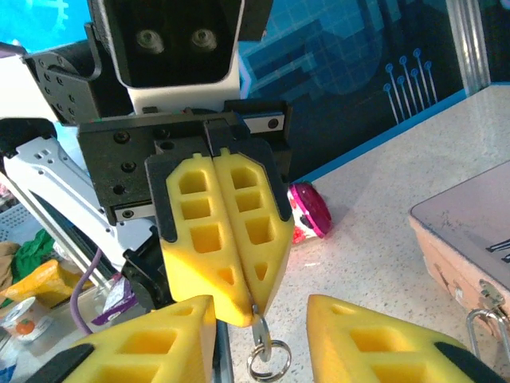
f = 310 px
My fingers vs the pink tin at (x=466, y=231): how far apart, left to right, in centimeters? 18.2 centimeters to the right
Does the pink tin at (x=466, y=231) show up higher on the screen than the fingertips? yes
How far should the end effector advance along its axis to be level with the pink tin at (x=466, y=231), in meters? about 0.160 meters
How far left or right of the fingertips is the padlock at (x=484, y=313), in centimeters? 17.0 centimeters to the right
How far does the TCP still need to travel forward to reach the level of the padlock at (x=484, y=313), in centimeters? about 10.1 centimeters
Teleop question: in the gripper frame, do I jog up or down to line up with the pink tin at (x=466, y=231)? down
